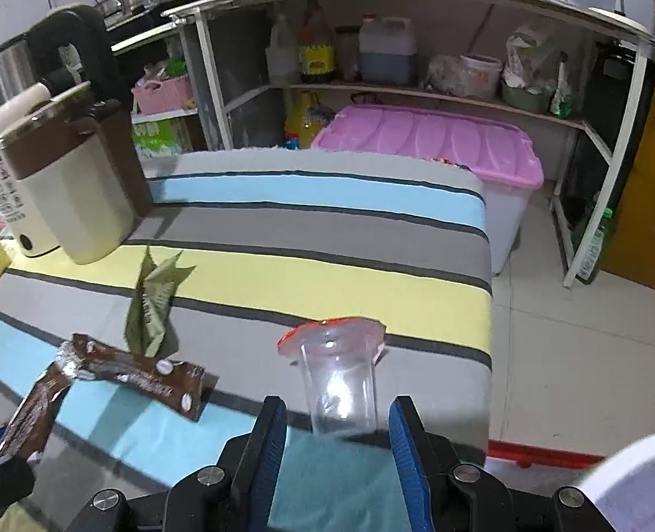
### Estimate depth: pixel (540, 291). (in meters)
approximately 0.843 meters

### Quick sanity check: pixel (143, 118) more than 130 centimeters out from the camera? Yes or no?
no

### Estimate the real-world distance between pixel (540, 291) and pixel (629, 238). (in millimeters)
approximately 350 millimeters

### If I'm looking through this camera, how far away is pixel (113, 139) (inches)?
approximately 7.7 inches

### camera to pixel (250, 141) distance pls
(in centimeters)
approximately 108.8 centimeters

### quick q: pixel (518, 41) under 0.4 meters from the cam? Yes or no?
no

